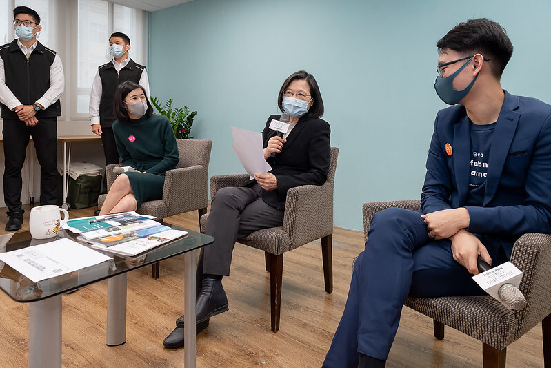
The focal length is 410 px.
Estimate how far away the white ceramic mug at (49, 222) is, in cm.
141.3
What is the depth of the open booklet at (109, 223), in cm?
157.3
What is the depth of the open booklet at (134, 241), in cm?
134.7
